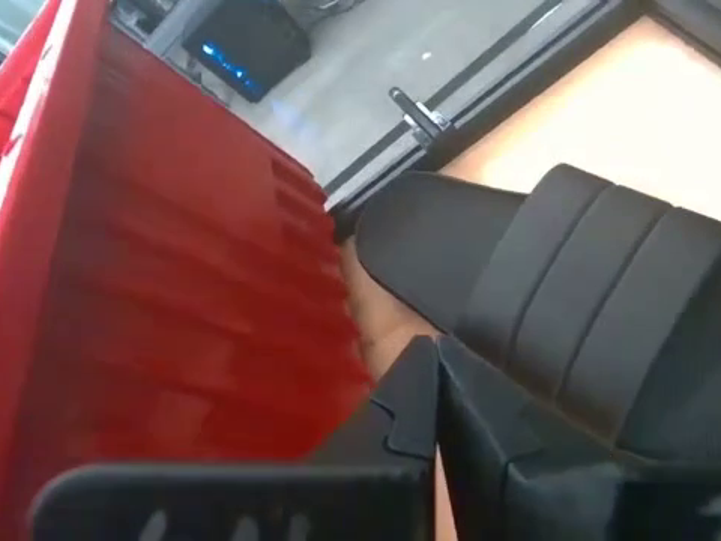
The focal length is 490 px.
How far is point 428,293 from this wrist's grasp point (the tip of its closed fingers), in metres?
0.165

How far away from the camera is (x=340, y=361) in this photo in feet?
0.921

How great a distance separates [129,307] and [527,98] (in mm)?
274

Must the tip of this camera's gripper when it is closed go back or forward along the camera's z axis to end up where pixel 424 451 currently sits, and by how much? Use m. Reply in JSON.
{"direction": "back", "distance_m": 0.048}

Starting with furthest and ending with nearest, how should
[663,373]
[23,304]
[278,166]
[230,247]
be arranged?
[278,166] → [230,247] → [663,373] → [23,304]

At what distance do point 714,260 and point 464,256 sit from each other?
0.117 metres

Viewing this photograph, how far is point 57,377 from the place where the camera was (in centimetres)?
14.3

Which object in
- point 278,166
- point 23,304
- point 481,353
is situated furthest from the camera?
point 278,166

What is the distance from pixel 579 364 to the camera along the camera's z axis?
0.186 meters

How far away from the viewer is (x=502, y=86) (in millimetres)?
325

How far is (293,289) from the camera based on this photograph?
28.1 centimetres

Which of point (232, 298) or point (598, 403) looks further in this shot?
point (232, 298)

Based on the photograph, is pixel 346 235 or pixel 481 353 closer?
pixel 481 353

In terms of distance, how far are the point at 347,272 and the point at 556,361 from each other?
20.2 centimetres

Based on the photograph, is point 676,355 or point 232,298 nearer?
point 676,355

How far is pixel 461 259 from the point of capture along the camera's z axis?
0.869ft

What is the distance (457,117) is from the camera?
342 mm

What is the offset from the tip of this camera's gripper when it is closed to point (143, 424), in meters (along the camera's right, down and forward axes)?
(-0.085, 0.030, 0.050)

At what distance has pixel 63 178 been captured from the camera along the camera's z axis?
175 millimetres

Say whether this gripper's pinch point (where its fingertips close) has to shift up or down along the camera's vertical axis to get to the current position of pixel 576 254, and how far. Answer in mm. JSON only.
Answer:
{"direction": "up", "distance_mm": 25}

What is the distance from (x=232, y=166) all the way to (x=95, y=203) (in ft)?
0.381

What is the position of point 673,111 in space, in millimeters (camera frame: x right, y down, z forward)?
(172, -87, 257)

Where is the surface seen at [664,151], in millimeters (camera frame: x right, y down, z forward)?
(164, -64, 252)

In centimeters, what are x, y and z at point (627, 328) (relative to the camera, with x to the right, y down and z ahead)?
(10.2, 2.2, 18.1)

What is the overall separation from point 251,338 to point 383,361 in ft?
0.384

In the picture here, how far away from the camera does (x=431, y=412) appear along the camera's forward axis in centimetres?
6.9

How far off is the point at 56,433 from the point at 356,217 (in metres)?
0.254
